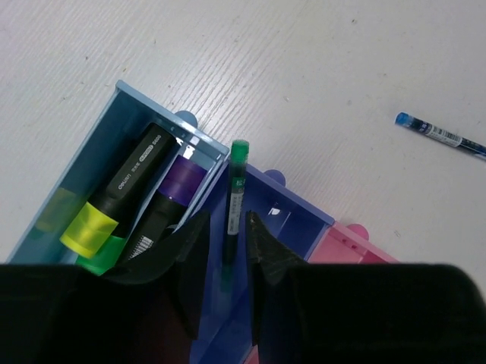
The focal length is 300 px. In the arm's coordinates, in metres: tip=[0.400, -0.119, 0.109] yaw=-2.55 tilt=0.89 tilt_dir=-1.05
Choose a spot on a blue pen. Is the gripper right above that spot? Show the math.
Blue pen: at (405, 120)
Going straight down, the gripper lands at: (221, 205)
Gap right in the image ≈ 0.158 m
Gap up in the image ≈ 0.071 m
Image right, in the arm's axes = (cos(yaw), sin(yaw)) = (cos(-2.55), sin(-2.55)) = (-0.830, -0.558)
Image up, in the arm's axes = (-sin(yaw), cos(yaw)) = (0.558, -0.830)
Move = gap right × image right + gap up × image up = 0.158 × (-0.830, -0.558) + 0.071 × (0.558, -0.830) = (-0.092, -0.147) m
Target = tip + move = (0.400, -0.119) + (-0.092, -0.147) = (0.308, -0.266) m
Length of the move = √((-0.092)² + (-0.147)²) = 0.173 m
Lined up (within 0.02 m)? 0.173 ≥ 0.02, so no
